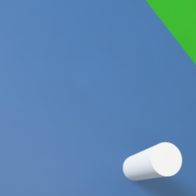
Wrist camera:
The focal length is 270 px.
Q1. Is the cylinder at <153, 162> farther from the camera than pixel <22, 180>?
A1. No

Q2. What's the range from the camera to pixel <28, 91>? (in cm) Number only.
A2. 28.2

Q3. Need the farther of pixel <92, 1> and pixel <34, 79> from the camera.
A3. pixel <92, 1>

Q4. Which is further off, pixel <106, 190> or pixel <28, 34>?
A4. pixel <28, 34>

